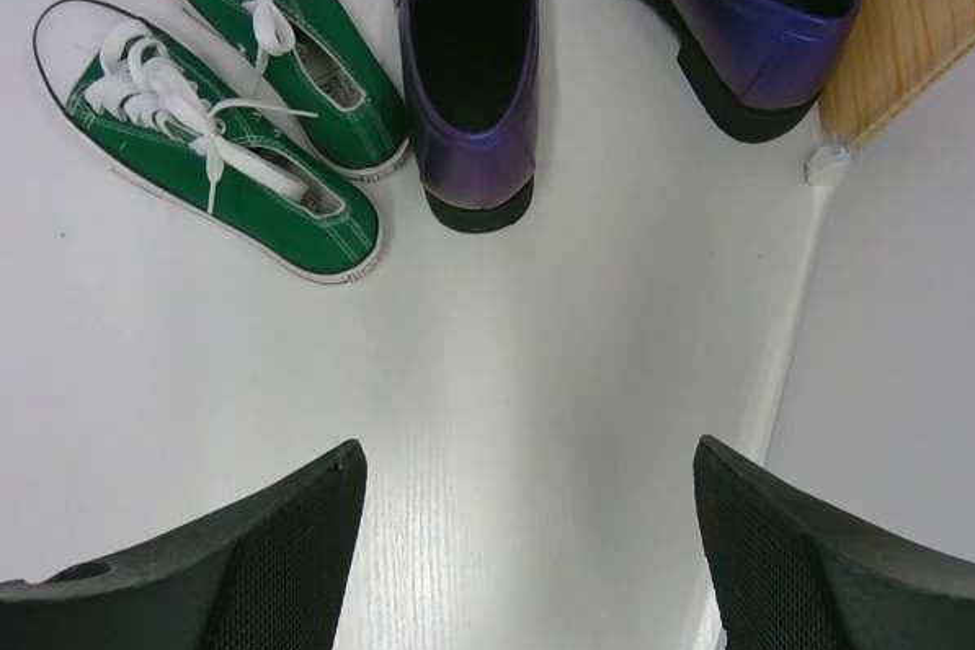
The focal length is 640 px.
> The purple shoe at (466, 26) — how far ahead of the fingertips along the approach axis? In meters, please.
Approx. 0.32m.
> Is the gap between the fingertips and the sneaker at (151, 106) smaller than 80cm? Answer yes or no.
Yes.
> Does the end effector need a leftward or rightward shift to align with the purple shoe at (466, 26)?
That's left.
